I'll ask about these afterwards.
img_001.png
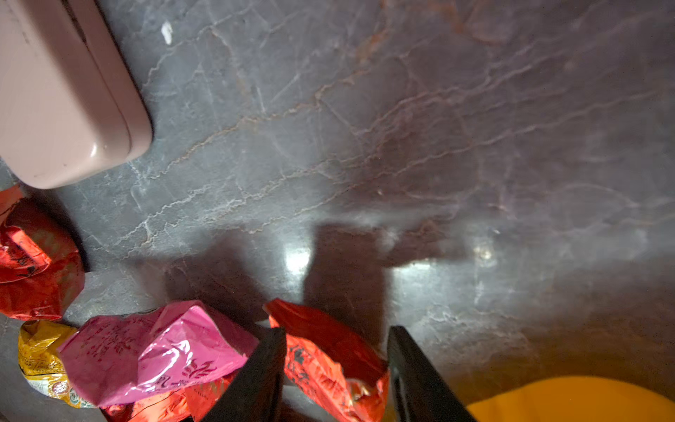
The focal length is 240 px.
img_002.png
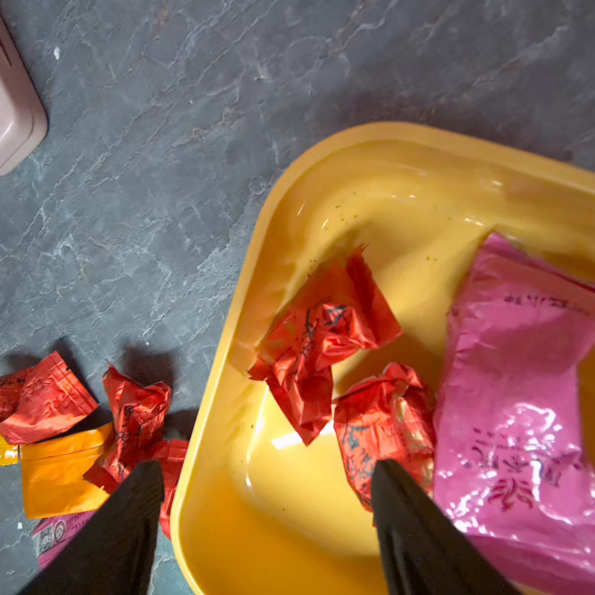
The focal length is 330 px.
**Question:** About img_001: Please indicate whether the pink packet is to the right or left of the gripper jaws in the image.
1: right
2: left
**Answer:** 2

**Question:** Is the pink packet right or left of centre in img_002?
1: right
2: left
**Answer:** 1

